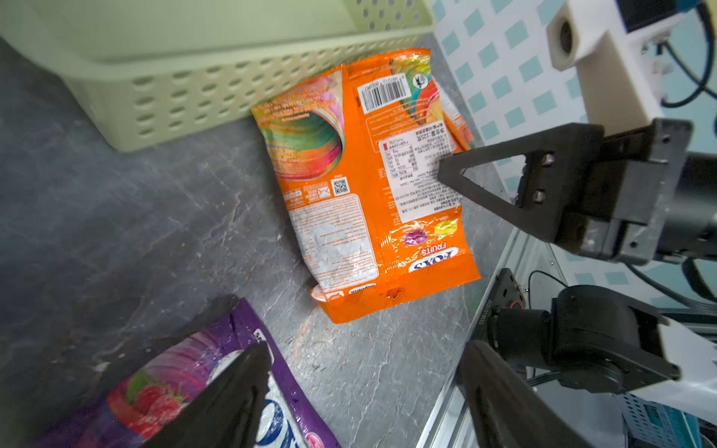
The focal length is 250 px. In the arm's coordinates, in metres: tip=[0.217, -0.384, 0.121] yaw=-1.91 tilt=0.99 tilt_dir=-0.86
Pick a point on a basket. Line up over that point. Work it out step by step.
Basket: at (165, 69)
Spot straight below the gripper: (270, 337)
Offset right in the picture: about -0.082 m
Offset up in the picture: about 0.106 m
Picture right, in the arm's axes = (cos(yaw), sin(yaw)) = (cos(-1.91), sin(-1.91)) = (-0.333, -0.943)
Picture up, in the arm's axes = (-sin(yaw), cos(yaw)) = (0.943, -0.333)
Move = offset right * picture right + offset up * picture up = -0.082 * (-0.333, -0.943) + 0.106 * (0.943, -0.333) = (0.127, 0.042) m
Goal = tip + move = (0.217, -0.384) + (0.127, 0.042) = (0.344, -0.342) m
Length of the move = sqrt(0.127^2 + 0.042^2) = 0.134 m
Already lined up (within 0.02 m)? 0.134 >= 0.02, so no
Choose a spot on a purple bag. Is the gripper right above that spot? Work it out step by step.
Purple bag: at (123, 419)
Spot straight below the gripper: (270, 337)
Offset right in the picture: about -0.069 m
Offset up in the picture: about -0.027 m
Picture right, in the arm's axes = (cos(yaw), sin(yaw)) = (cos(-1.91), sin(-1.91)) = (-0.333, -0.943)
Picture up, in the arm's axes = (-sin(yaw), cos(yaw)) = (0.943, -0.333)
Move = offset right * picture right + offset up * picture up = -0.069 * (-0.333, -0.943) + (-0.027) * (0.943, -0.333) = (-0.002, 0.074) m
Goal = tip + move = (0.217, -0.384) + (-0.002, 0.074) = (0.215, -0.310) m
Length of the move = sqrt((-0.002)^2 + 0.074^2) = 0.074 m
Lined up (within 0.02 m)? 0.074 >= 0.02, so no
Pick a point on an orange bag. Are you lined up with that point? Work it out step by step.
Orange bag: at (354, 131)
Spot straight below the gripper: (270, 337)
Offset right in the picture: about 0.024 m
Offset up in the picture: about 0.133 m
Picture right, in the arm's axes = (cos(yaw), sin(yaw)) = (cos(-1.91), sin(-1.91)) = (-0.333, -0.943)
Picture up, in the arm's axes = (-sin(yaw), cos(yaw)) = (0.943, -0.333)
Move = offset right * picture right + offset up * picture up = 0.024 * (-0.333, -0.943) + 0.133 * (0.943, -0.333) = (0.117, -0.067) m
Goal = tip + move = (0.217, -0.384) + (0.117, -0.067) = (0.334, -0.451) m
Length of the move = sqrt(0.117^2 + (-0.067)^2) = 0.135 m
Lined up (within 0.02 m)? 0.135 >= 0.02, so no
